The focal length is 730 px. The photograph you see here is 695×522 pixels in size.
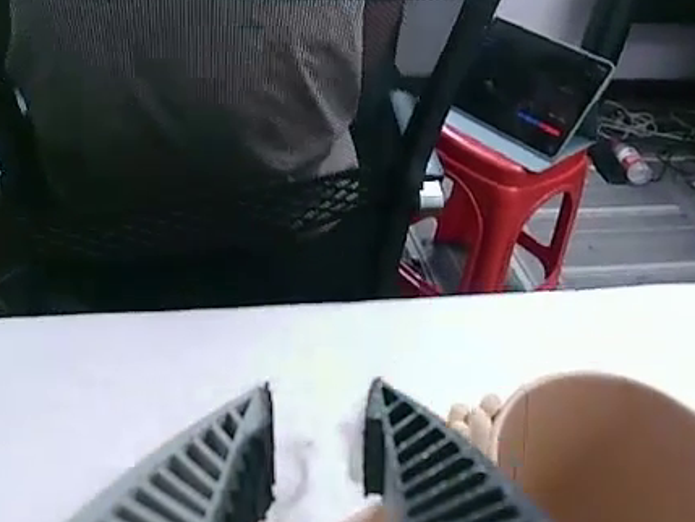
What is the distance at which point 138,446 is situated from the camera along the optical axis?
39.2 centimetres

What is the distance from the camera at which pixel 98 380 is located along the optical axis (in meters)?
0.415

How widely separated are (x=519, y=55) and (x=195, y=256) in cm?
81.4

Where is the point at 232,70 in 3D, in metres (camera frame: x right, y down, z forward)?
(-0.105, -0.174, 0.668)

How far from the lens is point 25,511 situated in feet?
1.178

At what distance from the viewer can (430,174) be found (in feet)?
2.823

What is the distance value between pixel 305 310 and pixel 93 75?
1.119ft

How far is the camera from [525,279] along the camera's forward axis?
1570mm

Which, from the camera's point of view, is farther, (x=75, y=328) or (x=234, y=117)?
(x=234, y=117)

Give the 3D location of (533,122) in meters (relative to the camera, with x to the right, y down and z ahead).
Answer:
(0.326, -0.243, 1.317)

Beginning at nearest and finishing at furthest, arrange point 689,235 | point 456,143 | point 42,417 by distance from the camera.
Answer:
point 42,417 < point 456,143 < point 689,235

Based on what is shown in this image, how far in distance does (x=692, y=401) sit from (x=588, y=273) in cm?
133.4

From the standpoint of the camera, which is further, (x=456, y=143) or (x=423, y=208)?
(x=456, y=143)

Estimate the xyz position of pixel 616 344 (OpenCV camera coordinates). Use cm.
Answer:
(17.5, 5.4, 49.6)

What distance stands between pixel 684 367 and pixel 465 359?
0.477ft

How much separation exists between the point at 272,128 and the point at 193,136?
0.079m

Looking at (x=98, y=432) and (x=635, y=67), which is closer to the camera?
(x=98, y=432)

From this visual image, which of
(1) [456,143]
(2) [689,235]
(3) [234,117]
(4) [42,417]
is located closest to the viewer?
(4) [42,417]

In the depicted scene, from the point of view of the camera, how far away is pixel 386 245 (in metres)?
0.831

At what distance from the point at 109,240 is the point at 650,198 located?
5.337 feet

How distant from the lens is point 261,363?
43.9 cm

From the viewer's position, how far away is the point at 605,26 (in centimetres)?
227.8

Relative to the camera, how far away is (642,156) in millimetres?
2146
